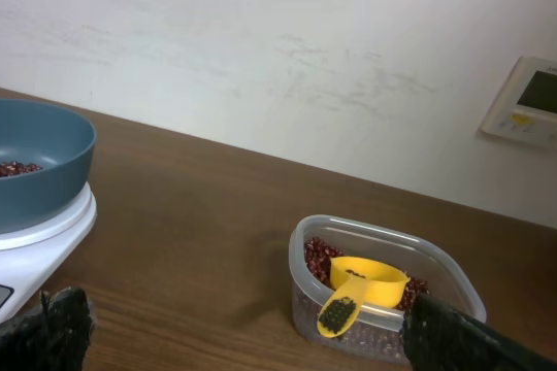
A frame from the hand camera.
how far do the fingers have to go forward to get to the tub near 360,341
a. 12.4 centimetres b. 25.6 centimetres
a
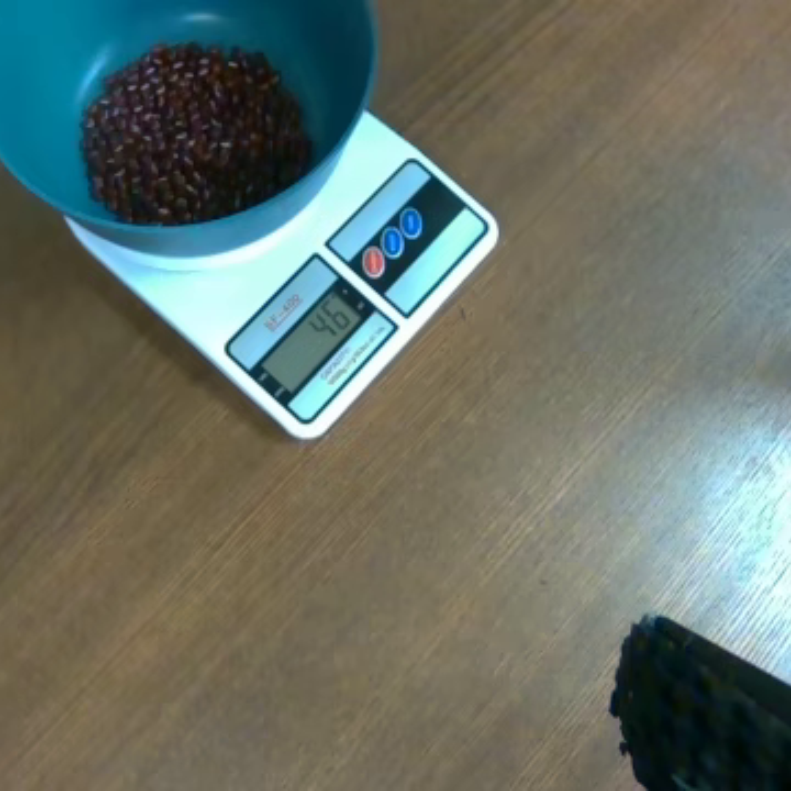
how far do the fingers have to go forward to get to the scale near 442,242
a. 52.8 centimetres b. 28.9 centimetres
b
